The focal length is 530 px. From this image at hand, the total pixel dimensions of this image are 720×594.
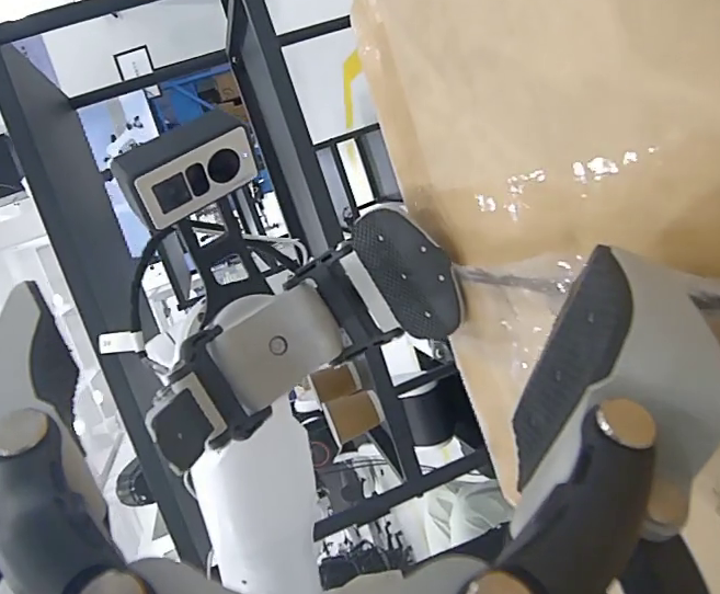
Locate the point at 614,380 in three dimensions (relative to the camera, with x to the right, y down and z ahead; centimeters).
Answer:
(3.7, 1.3, 8.2)

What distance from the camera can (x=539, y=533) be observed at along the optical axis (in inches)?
2.85

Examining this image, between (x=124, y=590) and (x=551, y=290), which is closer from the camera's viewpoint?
(x=124, y=590)

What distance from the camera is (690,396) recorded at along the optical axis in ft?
0.26

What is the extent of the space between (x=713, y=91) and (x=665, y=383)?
0.148 feet

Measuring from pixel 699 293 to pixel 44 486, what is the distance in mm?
112

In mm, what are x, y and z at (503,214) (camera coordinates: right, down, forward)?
(41, -22, 157)

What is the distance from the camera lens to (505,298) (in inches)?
7.08

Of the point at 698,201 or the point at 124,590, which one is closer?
the point at 124,590

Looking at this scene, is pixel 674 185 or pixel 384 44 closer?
pixel 674 185

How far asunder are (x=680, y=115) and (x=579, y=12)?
0.094 feet

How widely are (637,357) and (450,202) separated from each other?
0.12 metres

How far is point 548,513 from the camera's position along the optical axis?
0.07 m

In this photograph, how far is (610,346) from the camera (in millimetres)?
84

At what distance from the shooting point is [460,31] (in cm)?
13.8

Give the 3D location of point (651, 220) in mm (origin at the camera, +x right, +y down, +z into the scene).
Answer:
(56, -14, 103)

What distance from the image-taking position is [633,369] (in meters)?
0.08

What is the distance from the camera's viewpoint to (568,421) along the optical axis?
84 millimetres

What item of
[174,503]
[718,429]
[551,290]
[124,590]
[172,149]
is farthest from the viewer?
[174,503]

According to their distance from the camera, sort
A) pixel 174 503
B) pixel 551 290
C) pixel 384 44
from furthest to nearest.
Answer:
pixel 174 503 > pixel 384 44 > pixel 551 290

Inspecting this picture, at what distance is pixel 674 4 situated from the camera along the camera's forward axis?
7.9 cm

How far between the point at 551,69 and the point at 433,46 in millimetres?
55

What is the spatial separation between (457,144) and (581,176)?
0.184 ft
